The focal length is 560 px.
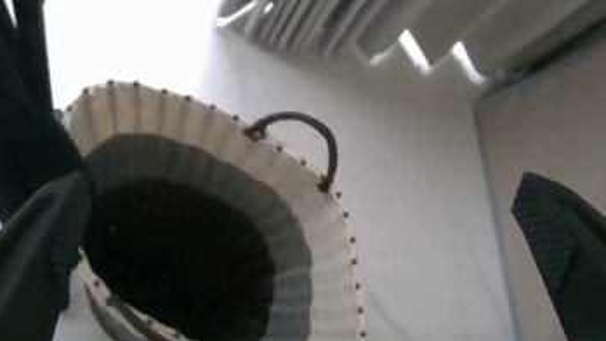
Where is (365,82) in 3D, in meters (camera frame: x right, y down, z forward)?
(0.149, -0.217, 1.409)

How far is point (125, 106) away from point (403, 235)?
76.8 cm

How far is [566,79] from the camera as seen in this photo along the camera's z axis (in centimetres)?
134.9

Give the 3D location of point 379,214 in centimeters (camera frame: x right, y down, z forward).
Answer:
(17.4, 10.3, 132.3)

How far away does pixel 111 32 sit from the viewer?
1177 millimetres

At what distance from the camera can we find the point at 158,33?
1231mm

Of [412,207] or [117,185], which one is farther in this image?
[412,207]

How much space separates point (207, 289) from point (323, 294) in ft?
0.98

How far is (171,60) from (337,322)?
0.71m

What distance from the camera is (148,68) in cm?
119.4

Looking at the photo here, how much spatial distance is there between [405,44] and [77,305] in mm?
1016

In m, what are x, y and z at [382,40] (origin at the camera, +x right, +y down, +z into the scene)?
(0.184, -0.307, 1.361)

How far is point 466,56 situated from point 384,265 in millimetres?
630

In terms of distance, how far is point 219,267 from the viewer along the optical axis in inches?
42.22

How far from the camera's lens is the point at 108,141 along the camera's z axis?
0.85m

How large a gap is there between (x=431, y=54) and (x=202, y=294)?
830 mm

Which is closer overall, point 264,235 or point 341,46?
point 264,235

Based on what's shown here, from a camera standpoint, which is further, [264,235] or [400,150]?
[400,150]

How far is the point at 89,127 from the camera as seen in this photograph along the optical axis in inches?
30.73

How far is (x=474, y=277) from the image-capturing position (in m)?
1.37

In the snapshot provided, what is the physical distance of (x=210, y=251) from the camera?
3.515 feet
